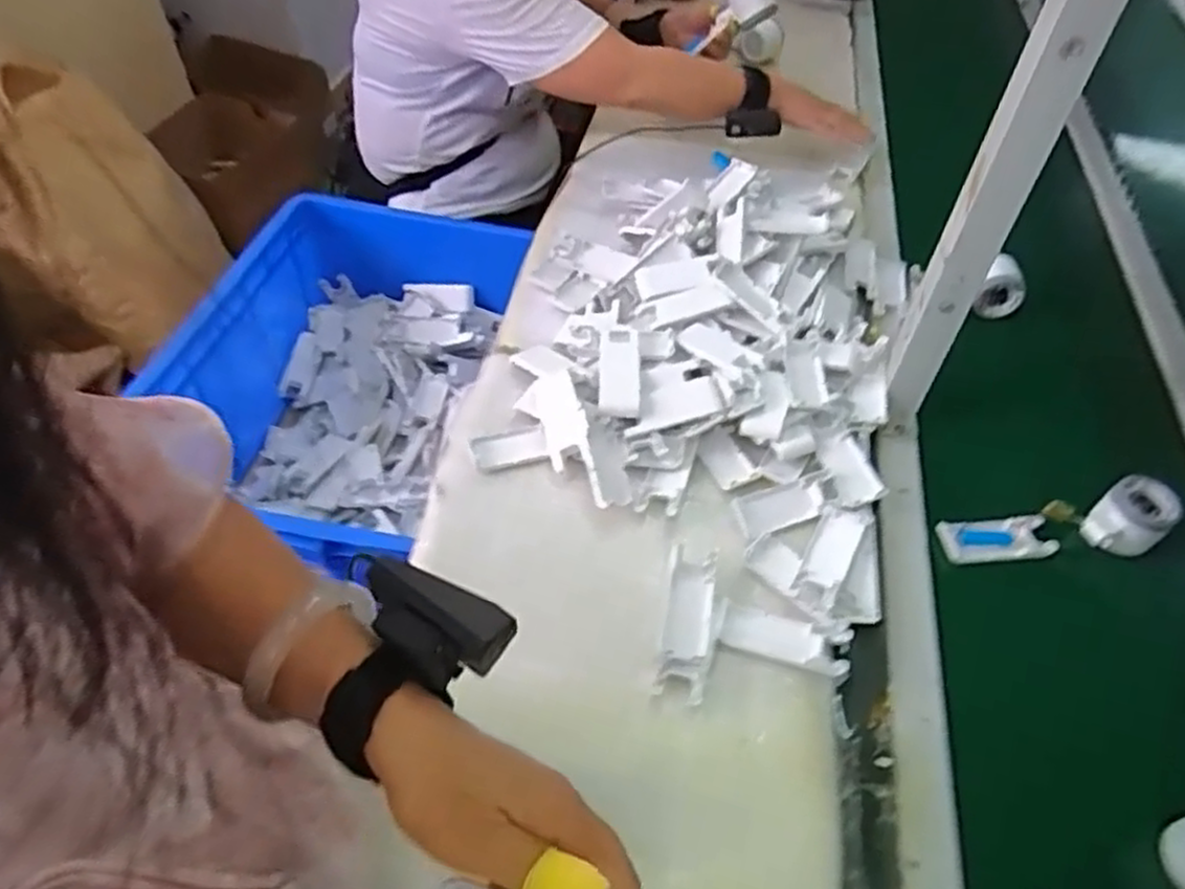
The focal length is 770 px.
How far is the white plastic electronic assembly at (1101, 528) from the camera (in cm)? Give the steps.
Edges: (947, 562), (1181, 502)
Real span ≈ 22.5 cm
Span in the image = √((1181 - 947)² + (562 - 502)²) = 242 px
Distance from the camera = focal length · real span / span in the image = 770 · 22.5 / 242 = 71.6 cm
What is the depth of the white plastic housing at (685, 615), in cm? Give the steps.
Edges: (706, 558), (689, 704)
Real span ≈ 11.9 cm
Span in the image = √((706 - 689)² + (704 - 558)²) = 147 px
Distance from the camera = focal length · real span / span in the image = 770 · 11.9 / 147 = 62.3 cm
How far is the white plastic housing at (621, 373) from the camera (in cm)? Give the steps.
Edges: (619, 326), (619, 417)
Real span ≈ 8.9 cm
Span in the image = 417 - 326 = 91 px
Distance from the camera = focal length · real span / span in the image = 770 · 8.9 / 91 = 75.3 cm
